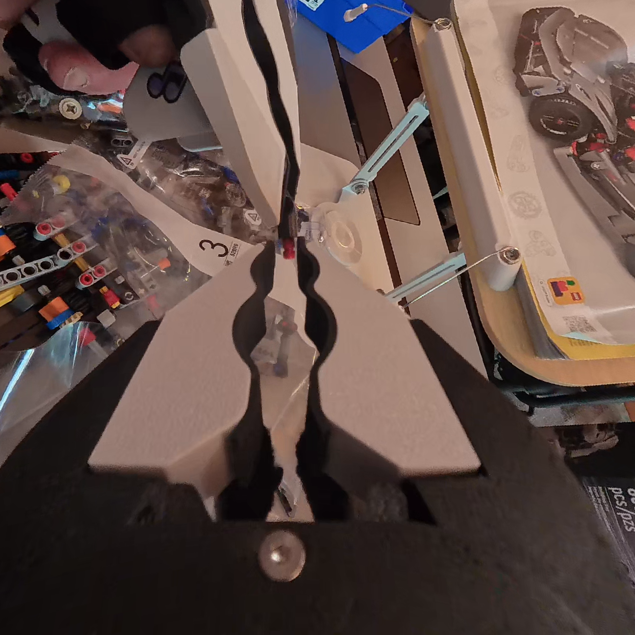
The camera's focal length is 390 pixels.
(1) What's nearer the camera in this picture, the spot at pixel (339, 100) or the spot at pixel (265, 341)?
Solution: the spot at pixel (265, 341)
(2) Does the instruction booklet at (630, 141) sit beyond the 11 cm mark from the camera? True or false?
Solution: true
(3) Depth of the spot at pixel (534, 478) from the viewer, in centimeters?
Solution: 6.8 cm
(4) depth of the spot at pixel (266, 232)
(Unit: centimeters)
Solution: 28.8 cm
(5) From where the camera sits, does the spot at pixel (532, 431) lie nearer than the spot at pixel (100, 299)? True or false?
Solution: true
(6) How far away from the viewer does the spot at pixel (497, 391) sit, in centimeters?
Solution: 8.2 cm
